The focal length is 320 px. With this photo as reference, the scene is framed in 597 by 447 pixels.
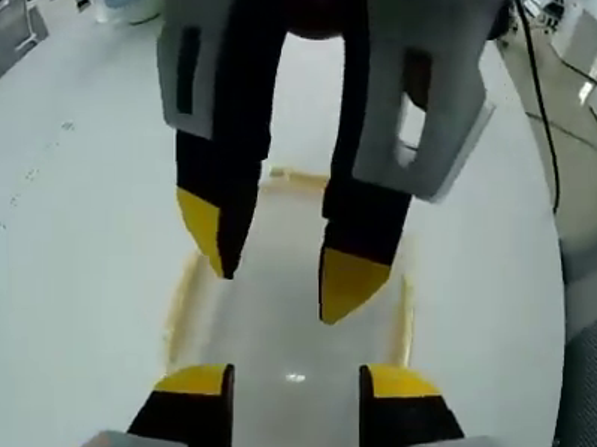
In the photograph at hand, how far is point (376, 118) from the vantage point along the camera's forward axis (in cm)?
6.6

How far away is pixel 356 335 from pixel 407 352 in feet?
0.126

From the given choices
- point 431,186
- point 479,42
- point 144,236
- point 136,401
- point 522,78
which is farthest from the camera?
point 522,78

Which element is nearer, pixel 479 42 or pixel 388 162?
pixel 479 42

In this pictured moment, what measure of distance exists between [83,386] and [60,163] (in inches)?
10.35

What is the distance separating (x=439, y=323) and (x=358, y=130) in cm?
18.9

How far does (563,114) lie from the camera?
5.638 feet

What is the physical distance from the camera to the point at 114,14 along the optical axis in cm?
51.1

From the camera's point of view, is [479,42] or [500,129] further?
[500,129]

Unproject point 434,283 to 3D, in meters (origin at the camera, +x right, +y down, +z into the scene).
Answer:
(0.104, 0.046, 0.224)

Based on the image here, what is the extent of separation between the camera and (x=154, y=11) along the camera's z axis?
1.688 feet

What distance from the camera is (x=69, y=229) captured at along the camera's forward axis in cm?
25.2

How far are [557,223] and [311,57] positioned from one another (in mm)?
368

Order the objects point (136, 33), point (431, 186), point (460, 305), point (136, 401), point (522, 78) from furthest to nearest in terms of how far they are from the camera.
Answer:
point (522, 78)
point (136, 33)
point (460, 305)
point (136, 401)
point (431, 186)

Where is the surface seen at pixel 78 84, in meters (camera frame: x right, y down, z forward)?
(-0.369, -0.232, 0.400)

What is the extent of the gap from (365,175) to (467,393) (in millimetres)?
198

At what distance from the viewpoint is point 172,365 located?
193mm

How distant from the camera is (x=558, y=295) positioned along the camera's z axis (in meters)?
0.211

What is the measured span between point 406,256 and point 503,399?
141mm

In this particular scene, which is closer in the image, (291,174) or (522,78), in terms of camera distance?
(291,174)

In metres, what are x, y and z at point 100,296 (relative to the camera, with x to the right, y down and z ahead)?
(-0.161, 0.060, 0.218)

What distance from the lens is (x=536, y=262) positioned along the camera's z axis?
9.02 inches

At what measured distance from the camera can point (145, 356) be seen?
0.196m
